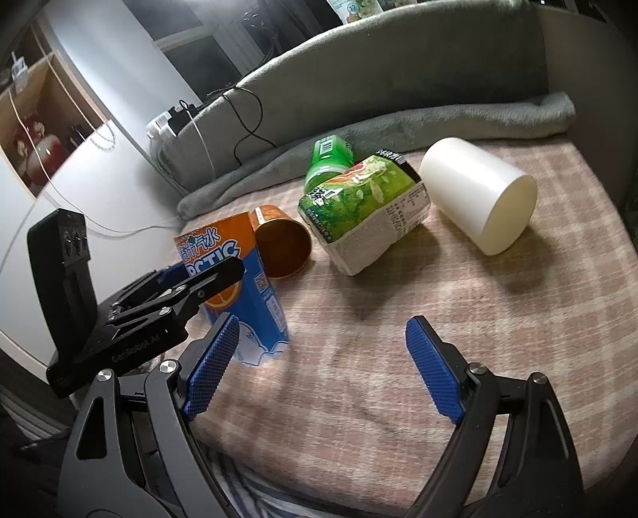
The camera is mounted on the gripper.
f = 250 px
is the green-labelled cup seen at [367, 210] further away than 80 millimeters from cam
yes
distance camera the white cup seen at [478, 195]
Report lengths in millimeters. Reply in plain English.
The estimated depth of the white cup seen at [478, 195] from the camera is 143 millimeters.
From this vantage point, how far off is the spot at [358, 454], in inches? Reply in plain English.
From the lens, the spot at [358, 454] is about 5.1 inches away.
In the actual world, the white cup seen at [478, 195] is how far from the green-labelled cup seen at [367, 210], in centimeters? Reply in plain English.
Between the white cup seen at [478, 195] and the green-labelled cup seen at [367, 210], the distance is 8.5 centimeters.
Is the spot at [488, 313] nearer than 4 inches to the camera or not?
no
